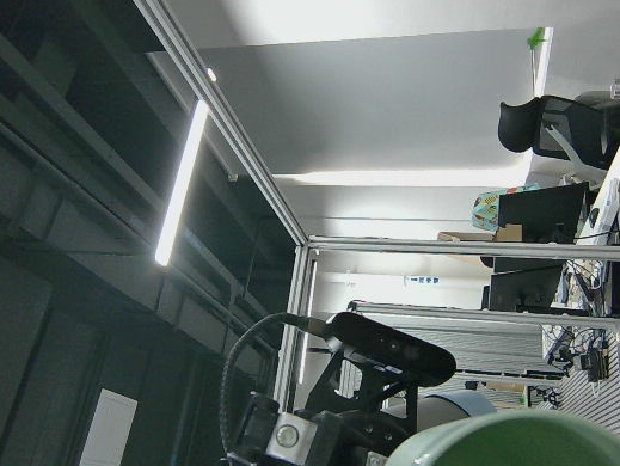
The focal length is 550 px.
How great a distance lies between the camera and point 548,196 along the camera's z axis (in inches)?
82.35

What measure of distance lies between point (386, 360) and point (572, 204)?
6.601ft

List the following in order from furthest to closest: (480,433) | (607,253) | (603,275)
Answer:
(603,275)
(607,253)
(480,433)

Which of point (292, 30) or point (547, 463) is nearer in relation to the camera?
point (547, 463)

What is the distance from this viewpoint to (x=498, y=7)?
310.4cm

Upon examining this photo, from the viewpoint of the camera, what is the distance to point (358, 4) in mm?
3232

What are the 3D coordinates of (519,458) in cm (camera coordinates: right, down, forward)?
(8.2, 8.9, 21.3)

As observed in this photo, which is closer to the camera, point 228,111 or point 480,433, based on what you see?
point 480,433

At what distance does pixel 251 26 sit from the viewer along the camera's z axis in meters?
3.530

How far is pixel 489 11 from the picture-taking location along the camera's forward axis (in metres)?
3.130

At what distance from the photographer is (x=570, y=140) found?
9.642 feet

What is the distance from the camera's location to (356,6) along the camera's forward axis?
3.253 m

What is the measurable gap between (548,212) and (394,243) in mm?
973

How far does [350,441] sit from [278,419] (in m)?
0.031

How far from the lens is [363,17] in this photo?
331.4 centimetres

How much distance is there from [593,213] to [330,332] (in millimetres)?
2521

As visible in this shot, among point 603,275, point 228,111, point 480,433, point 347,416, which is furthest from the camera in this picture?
point 603,275

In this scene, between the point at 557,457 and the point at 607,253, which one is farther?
the point at 607,253

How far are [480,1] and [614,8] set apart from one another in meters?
0.734

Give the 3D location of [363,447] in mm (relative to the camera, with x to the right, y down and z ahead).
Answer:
(23, 91, 232)

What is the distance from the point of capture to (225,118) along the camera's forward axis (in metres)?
1.002

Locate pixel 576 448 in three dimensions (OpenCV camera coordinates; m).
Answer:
(0.095, 0.077, 0.193)

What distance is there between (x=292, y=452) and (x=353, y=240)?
4.295ft
